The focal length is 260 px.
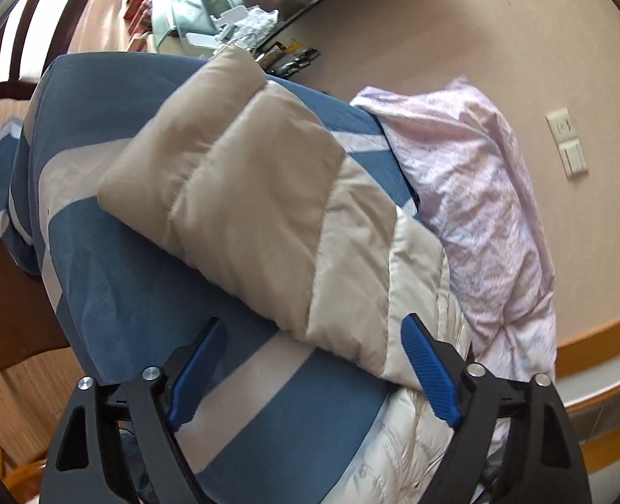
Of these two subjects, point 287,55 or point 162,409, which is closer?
point 162,409

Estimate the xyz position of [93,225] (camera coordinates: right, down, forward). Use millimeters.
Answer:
(-96, -11, 84)

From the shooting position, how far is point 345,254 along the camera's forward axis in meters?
0.18

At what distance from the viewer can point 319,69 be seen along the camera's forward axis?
67.9 cm

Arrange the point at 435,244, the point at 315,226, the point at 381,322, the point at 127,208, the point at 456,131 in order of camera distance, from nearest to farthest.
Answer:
the point at 127,208 < the point at 315,226 < the point at 381,322 < the point at 435,244 < the point at 456,131

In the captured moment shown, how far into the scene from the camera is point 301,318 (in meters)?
0.14

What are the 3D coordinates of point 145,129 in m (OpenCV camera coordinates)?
(-0.075, -0.055, 0.090)

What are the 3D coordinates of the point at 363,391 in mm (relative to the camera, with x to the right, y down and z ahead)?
(45, 119, 196)

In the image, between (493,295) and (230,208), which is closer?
(230,208)

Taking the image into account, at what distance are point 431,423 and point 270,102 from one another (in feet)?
1.09

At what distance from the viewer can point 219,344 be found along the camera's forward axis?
0.11m

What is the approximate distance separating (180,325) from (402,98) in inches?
21.76

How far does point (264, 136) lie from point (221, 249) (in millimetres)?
66

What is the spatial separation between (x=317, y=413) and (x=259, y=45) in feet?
2.77

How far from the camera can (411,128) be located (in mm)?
428

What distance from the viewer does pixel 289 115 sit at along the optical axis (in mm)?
146

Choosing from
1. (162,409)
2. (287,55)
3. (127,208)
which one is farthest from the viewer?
(287,55)

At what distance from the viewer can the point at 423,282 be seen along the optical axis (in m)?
0.26

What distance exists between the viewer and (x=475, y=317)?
0.47m

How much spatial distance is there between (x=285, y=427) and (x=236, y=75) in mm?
207

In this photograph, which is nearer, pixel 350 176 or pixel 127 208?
pixel 127 208

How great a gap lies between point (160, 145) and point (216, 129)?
30mm

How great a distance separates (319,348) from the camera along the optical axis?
0.17 m
